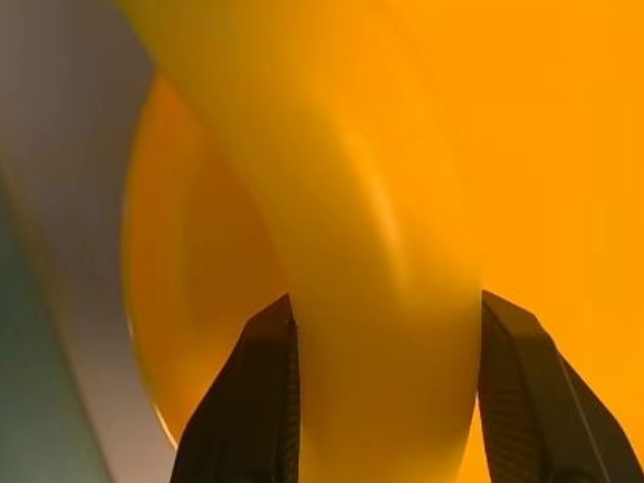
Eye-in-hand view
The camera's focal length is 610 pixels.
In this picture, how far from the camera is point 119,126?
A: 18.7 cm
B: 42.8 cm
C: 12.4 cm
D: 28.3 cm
C
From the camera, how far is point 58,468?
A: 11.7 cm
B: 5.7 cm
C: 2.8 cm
A
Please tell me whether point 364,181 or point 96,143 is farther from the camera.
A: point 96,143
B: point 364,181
A
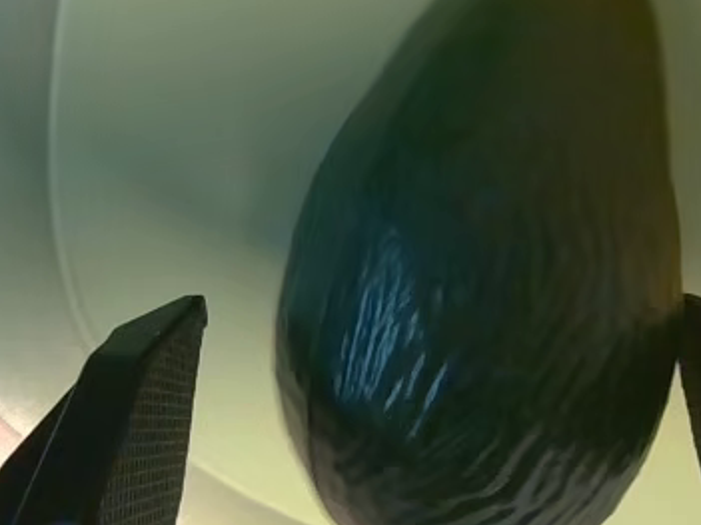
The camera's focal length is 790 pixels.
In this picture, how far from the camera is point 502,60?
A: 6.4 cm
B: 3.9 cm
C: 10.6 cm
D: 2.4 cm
C
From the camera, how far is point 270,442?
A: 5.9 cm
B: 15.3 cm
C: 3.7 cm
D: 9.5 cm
B
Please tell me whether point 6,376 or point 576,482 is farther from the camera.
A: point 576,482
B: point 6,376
B
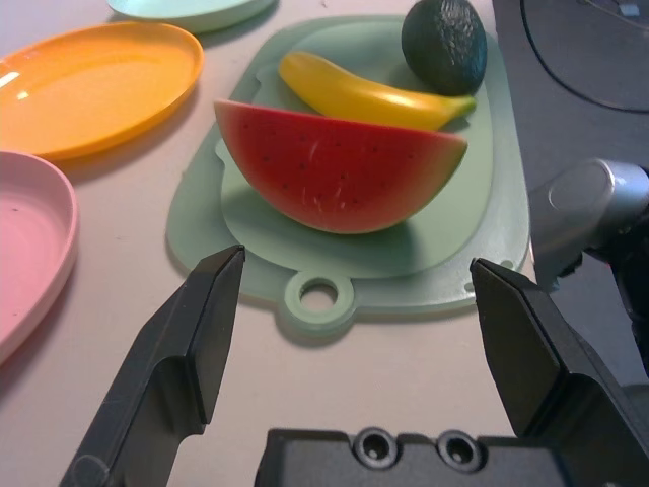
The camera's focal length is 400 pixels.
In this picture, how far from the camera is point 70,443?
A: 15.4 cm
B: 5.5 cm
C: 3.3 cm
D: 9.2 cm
A
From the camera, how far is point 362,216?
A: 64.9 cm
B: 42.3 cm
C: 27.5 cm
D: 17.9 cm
D
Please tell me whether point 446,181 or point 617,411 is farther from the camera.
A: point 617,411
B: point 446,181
B
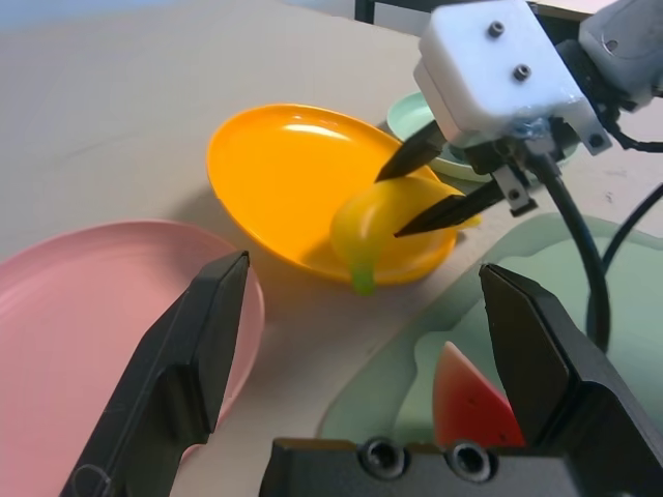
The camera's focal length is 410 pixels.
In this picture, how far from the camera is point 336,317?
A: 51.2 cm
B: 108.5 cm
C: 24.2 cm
C
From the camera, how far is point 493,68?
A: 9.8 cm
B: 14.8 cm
B
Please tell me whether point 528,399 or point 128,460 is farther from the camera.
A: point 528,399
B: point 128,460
A
